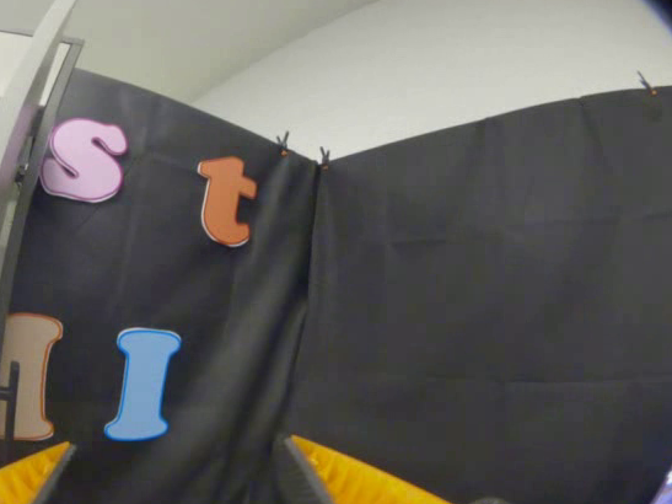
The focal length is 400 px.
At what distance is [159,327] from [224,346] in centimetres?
18.5

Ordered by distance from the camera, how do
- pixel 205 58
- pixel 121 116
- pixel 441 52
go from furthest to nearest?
pixel 205 58 → pixel 441 52 → pixel 121 116

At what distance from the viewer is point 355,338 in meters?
0.98

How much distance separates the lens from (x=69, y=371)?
63.8 centimetres

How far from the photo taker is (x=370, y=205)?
1.11 meters

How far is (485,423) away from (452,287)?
34.5cm

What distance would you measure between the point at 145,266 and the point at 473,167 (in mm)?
854

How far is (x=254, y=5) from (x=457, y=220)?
159.2 centimetres

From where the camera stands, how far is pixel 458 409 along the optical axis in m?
0.78

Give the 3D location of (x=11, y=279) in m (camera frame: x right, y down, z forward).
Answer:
(-0.337, 0.029, 0.311)

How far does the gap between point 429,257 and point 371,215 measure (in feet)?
0.75

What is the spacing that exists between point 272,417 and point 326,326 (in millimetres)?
315

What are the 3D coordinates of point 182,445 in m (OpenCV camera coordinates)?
(-0.339, 0.544, 0.808)

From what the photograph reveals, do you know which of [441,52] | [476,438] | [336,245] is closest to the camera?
[476,438]

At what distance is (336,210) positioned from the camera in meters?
1.18

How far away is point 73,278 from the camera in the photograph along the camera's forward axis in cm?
67.6

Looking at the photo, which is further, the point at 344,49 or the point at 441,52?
the point at 344,49

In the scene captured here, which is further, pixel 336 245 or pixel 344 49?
pixel 344 49

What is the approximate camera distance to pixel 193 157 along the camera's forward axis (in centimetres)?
94.8

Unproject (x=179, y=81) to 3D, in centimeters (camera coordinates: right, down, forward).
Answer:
(-88.6, -126.9, 219.0)

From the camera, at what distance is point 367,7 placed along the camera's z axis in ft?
5.45

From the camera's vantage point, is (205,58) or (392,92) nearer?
(392,92)

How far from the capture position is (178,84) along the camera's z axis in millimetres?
2221
